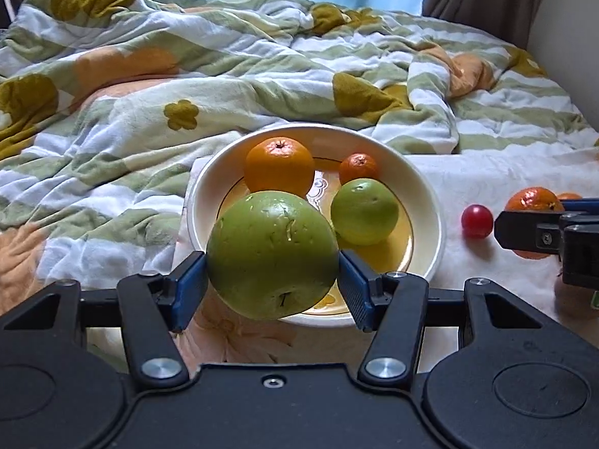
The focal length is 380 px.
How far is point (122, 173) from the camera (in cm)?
60.7
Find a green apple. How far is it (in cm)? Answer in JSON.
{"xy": [271, 252], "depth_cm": 12.1}
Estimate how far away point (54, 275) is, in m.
0.46
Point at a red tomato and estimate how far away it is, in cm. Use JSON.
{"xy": [478, 219], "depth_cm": 29.0}
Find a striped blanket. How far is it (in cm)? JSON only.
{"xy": [45, 164], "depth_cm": 62.1}
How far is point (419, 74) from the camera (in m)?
0.77
